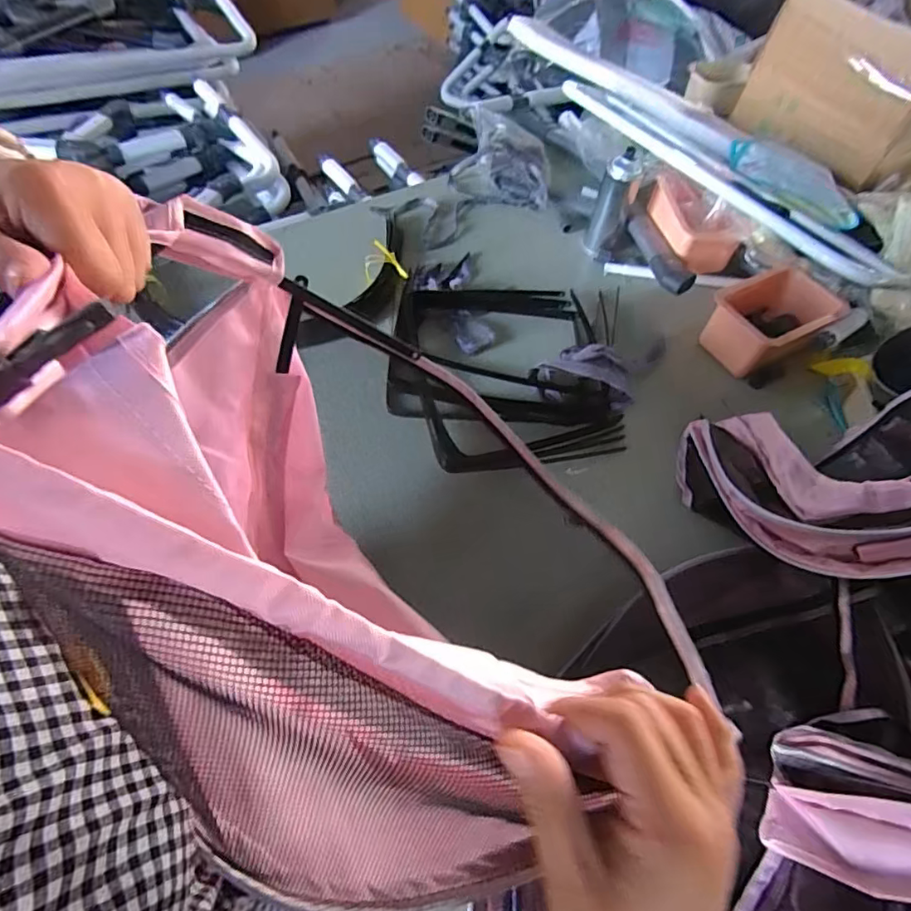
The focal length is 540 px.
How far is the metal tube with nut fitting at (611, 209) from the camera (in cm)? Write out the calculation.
Opposite edges: (632, 146), (593, 259)
Physical size ≈ 21.5 cm
Size in pixels = √((632 - 593)² + (259 - 146)²) = 120 px
Distance = focal length × physical size / size in pixels = 540 × 21.5 / 120 = 96.8 cm
